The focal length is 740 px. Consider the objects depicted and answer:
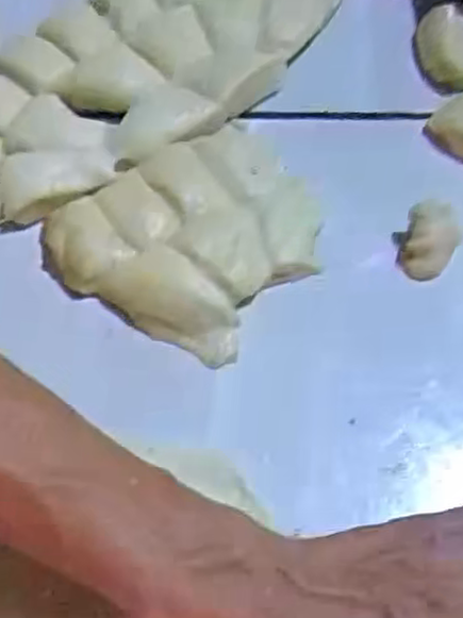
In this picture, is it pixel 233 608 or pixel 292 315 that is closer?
pixel 233 608

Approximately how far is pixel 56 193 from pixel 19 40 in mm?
113

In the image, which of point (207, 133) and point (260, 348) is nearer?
point (207, 133)

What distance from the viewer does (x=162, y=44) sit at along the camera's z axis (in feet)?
1.398

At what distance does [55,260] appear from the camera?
35.7cm

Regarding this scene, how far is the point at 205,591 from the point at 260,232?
0.185 metres

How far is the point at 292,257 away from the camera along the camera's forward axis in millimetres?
363

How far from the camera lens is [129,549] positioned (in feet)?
0.752

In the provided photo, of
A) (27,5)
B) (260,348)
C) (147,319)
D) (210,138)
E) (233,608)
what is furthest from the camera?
(260,348)

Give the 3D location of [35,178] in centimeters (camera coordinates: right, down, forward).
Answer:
(-10.1, -6.7, 38.2)

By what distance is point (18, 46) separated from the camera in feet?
1.408

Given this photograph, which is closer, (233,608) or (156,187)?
(233,608)

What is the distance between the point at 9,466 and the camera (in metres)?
0.228

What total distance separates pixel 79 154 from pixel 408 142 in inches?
7.03

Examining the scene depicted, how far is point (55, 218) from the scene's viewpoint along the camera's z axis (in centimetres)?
36.9

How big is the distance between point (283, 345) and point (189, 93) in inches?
6.96

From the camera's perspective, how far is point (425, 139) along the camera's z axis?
1.370 feet

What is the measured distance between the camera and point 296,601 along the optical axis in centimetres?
23.6

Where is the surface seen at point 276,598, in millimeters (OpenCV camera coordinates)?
(14, 93, 235)

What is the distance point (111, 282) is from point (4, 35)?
7.19 inches

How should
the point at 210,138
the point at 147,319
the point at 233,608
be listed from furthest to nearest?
the point at 210,138 > the point at 147,319 > the point at 233,608

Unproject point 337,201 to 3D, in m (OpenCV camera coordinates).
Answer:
(0.061, -0.061, 0.437)

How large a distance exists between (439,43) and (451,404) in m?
0.214
